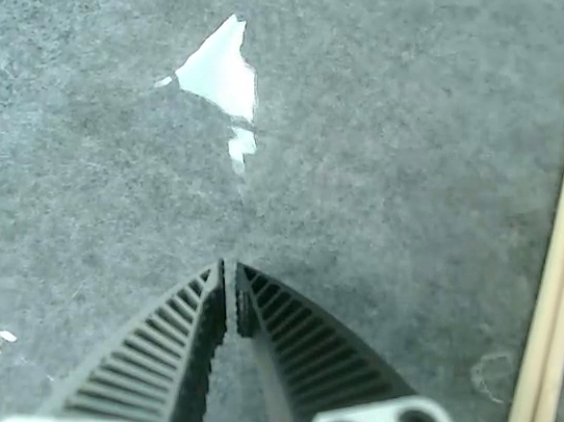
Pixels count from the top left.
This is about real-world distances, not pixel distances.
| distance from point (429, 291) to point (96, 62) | 5.6in. |
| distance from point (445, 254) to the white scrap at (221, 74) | 4.0in. |
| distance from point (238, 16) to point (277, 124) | 1.8in. |
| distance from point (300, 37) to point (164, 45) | 2.0in. |
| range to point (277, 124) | 6.6in. |
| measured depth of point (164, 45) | 6.8in. |
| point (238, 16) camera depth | 7.0in. |
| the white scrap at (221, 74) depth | 6.7in. |
